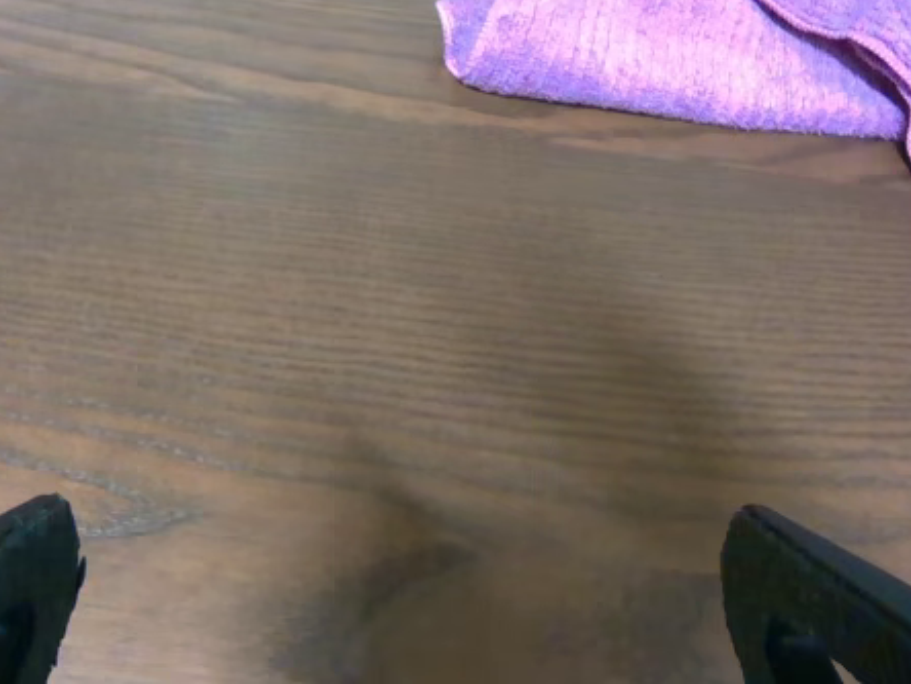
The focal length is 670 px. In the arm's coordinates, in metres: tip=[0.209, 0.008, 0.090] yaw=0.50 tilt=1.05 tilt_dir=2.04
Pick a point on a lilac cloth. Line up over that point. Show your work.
Lilac cloth: at (784, 38)
Going straight down, the gripper lands at: (373, 663)
Gap right in the picture ≈ 0.188 m
Gap up in the picture ≈ 0.264 m
Picture right, in the arm's axes = (cos(yaw), sin(yaw)) = (cos(0.50), sin(0.50)) = (0.878, 0.479)
Picture up, in the arm's axes = (-sin(yaw), cos(yaw)) = (-0.479, 0.878)
Move = gap right * picture right + gap up * picture up = 0.188 * (0.878, 0.479) + 0.264 * (-0.479, 0.878) = (0.039, 0.322) m
Goal = tip + move = (0.209, 0.008) + (0.039, 0.322) = (0.248, 0.330) m
Distance to move = sqrt(0.039^2 + 0.322^2) = 0.324 m
Lined up before the move (within 0.02 m)? 0.324 >= 0.02, so no
